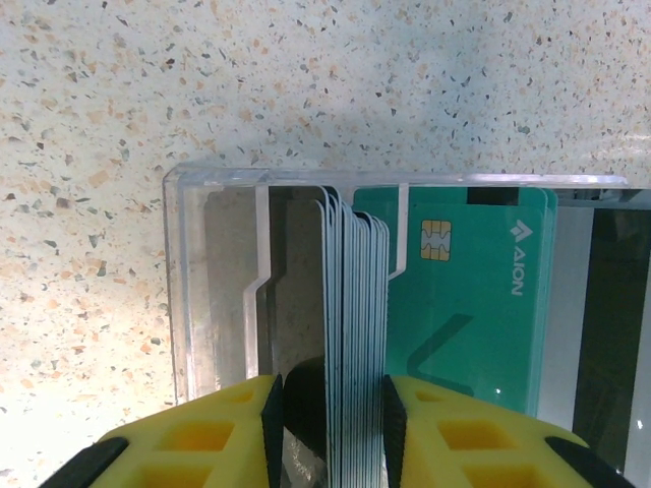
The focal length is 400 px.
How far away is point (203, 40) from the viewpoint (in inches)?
4.67

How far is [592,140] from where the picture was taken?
197 mm

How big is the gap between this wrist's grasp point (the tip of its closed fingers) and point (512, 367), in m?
0.044

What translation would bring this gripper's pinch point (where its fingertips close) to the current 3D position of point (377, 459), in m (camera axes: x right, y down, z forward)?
(0.011, 0.016, 0.002)

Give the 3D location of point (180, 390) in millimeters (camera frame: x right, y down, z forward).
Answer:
(-48, 47, 130)

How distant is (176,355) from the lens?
0.128 meters

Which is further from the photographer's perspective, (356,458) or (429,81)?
(429,81)

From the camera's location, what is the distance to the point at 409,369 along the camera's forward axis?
0.371ft

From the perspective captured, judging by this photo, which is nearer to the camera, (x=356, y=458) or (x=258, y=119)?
(x=356, y=458)

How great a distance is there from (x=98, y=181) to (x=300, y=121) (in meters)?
0.065

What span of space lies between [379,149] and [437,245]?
56 millimetres

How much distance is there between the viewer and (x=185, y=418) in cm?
7.1

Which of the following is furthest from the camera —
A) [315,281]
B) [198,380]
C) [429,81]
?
[429,81]

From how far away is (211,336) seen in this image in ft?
0.432

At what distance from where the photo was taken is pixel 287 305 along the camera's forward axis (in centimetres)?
9.0

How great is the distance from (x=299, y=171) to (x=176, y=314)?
0.062 meters

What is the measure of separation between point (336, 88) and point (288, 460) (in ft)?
0.378

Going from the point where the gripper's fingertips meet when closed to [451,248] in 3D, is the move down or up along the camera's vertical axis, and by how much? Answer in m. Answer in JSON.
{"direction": "up", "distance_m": 0.034}

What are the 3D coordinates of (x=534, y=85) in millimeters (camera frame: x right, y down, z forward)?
(92, -72, 176)

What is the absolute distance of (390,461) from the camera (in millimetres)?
85

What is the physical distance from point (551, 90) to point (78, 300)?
0.206 metres

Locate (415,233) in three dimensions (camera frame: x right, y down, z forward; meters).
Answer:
(0.025, -0.004, 0.113)

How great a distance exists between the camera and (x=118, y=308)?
0.119 meters

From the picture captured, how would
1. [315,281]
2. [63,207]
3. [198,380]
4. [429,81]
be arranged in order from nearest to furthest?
1. [315,281]
2. [63,207]
3. [198,380]
4. [429,81]

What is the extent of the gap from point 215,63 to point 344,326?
9.0 cm

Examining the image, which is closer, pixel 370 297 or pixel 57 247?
pixel 370 297

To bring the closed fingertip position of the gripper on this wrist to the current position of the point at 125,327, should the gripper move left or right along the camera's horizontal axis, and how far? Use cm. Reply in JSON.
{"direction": "left", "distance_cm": 6.3}
